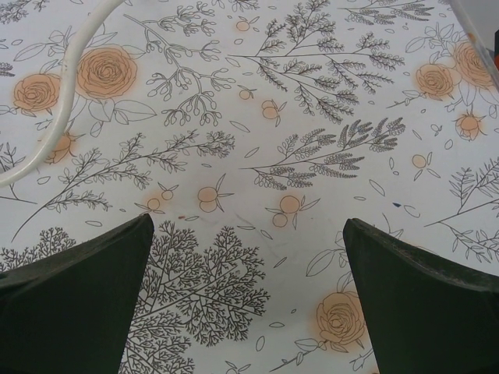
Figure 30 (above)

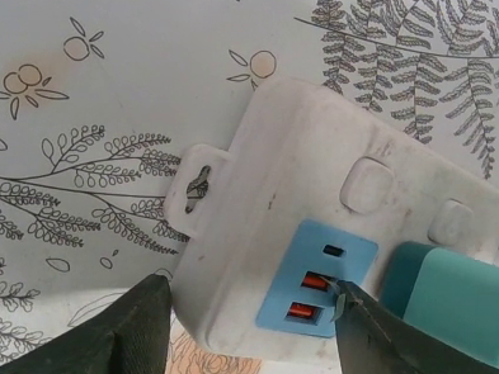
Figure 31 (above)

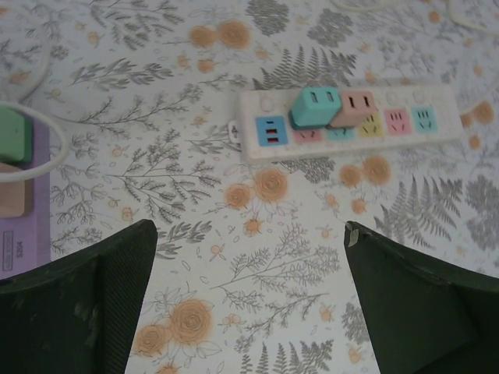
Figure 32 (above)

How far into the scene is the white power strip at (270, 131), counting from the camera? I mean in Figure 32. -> 34.0 cm
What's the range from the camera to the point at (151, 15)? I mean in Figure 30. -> 20.9 cm
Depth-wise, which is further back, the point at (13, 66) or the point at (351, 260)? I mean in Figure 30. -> the point at (13, 66)
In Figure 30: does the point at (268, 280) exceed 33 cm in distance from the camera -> no
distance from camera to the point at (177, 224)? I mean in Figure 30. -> 17.0 cm
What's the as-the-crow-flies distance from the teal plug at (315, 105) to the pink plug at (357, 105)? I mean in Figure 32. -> 4.9 cm
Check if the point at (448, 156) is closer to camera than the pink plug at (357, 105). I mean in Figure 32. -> no
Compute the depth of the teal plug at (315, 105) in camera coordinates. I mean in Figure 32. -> 30.4 cm
